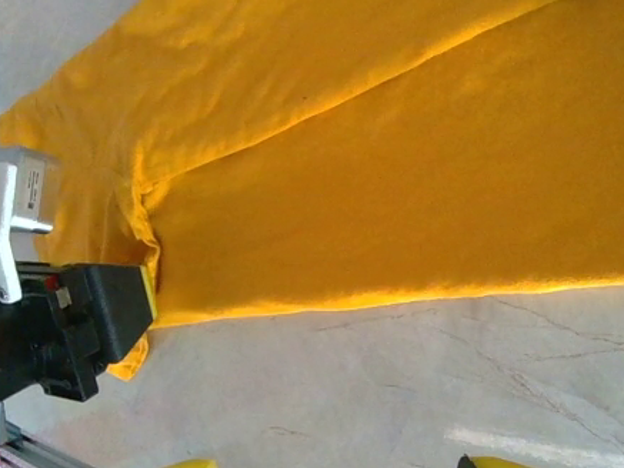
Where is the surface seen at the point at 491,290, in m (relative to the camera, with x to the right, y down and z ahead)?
(0.071, 0.022, 0.217)

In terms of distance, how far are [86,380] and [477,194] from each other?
214mm

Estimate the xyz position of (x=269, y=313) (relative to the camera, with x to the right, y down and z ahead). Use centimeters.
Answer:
(-2.4, 4.4, 31.1)

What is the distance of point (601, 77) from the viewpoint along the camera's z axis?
0.19 m

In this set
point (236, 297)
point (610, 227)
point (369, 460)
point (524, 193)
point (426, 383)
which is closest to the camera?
point (610, 227)

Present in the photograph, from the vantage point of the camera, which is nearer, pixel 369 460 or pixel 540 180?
pixel 540 180

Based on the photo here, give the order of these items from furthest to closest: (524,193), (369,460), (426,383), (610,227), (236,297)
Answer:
(236,297), (369,460), (426,383), (524,193), (610,227)

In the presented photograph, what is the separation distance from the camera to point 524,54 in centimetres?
20.5

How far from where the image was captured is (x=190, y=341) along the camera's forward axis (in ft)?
1.25

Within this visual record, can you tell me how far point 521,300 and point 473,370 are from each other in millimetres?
39

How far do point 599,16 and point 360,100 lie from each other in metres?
0.10

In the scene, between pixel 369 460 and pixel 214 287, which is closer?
pixel 369 460

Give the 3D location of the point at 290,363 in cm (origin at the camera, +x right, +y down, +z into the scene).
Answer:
(-1.2, 7.3, 31.2)

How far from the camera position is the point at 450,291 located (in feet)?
0.75

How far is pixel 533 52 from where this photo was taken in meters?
0.20

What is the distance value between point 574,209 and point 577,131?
2.7cm

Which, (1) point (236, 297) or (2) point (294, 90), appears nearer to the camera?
(2) point (294, 90)

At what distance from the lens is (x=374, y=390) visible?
0.892 ft

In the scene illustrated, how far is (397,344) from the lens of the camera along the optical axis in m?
0.26

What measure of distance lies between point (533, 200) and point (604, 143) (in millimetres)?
30

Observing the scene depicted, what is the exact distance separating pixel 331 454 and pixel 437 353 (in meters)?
0.10

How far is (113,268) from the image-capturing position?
31.7cm

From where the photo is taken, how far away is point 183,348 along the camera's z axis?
389 mm
